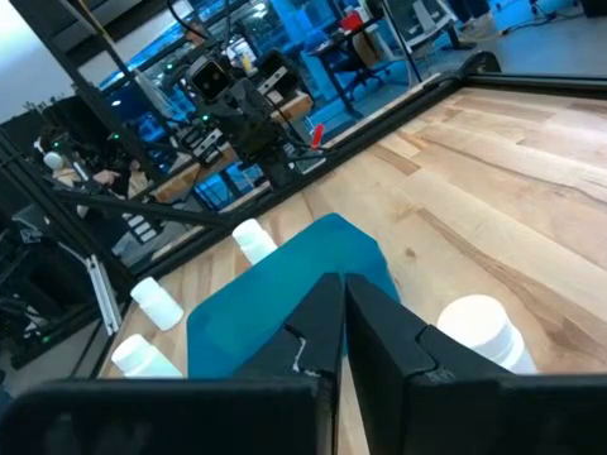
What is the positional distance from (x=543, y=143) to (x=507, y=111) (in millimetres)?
126

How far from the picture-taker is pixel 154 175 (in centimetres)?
192.5

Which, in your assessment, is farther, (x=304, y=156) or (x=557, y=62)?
(x=557, y=62)

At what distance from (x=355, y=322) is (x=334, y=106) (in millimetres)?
4048

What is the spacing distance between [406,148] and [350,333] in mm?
589

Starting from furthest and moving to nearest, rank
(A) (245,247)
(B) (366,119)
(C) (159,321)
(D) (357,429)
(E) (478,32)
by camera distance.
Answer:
(E) (478,32) → (B) (366,119) → (C) (159,321) → (A) (245,247) → (D) (357,429)

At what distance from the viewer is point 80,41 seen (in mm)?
3607

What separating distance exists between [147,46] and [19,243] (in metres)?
4.102

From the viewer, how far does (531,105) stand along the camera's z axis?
20.69 inches

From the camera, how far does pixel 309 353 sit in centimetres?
6.4

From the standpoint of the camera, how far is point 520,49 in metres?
3.453

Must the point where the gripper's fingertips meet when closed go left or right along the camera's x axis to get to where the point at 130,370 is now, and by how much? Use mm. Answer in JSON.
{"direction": "left", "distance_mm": 188}

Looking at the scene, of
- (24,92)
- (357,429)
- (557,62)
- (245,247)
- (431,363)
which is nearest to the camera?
(431,363)

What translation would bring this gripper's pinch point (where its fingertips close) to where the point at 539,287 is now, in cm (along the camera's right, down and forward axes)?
(15.8, 2.5, 18.3)

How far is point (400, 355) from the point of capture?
65 millimetres

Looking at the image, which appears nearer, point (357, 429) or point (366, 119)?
point (357, 429)

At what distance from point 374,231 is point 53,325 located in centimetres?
70.2

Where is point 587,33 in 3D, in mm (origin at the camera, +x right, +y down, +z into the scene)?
(2085, -1425, 2936)

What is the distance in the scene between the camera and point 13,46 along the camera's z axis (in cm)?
343.5

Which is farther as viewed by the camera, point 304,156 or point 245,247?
point 304,156

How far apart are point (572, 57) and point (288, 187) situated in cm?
292.1

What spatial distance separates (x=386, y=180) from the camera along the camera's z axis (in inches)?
23.17

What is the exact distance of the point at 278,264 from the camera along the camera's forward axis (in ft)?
1.318

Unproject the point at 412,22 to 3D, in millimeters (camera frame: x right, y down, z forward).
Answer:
(892, -1673, 3304)

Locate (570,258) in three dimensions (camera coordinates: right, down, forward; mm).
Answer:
(197, 23, 297)

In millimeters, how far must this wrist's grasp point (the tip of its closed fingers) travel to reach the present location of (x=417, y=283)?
278

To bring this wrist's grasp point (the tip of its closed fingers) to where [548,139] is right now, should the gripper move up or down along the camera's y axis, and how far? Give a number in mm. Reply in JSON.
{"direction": "up", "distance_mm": 114}
